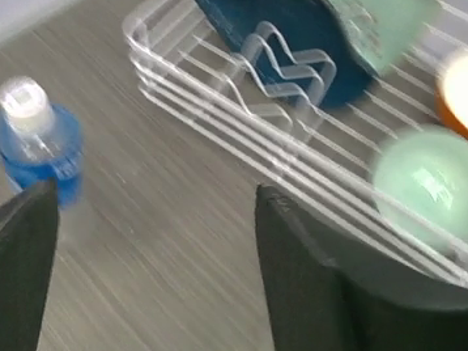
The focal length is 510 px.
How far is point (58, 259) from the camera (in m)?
0.499
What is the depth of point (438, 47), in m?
0.614
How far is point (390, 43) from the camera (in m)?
0.572
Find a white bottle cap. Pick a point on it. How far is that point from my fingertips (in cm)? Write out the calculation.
Where the fingertips would meet: pixel (154, 196), depth: about 14.9 cm
White bottle cap: pixel (24, 101), depth: about 34.4 cm
Ahead = object depth - fingertip depth = 34.4 - 14.9 = 19.5 cm
Right of the fingertips: about -9.1 cm
Down from the fingertips: about -4.0 cm
Straight-line distance = sqrt(ahead^2 + right^2 + down^2) = sqrt(19.5^2 + (-9.1)^2 + (-4.0)^2) = 21.9 cm
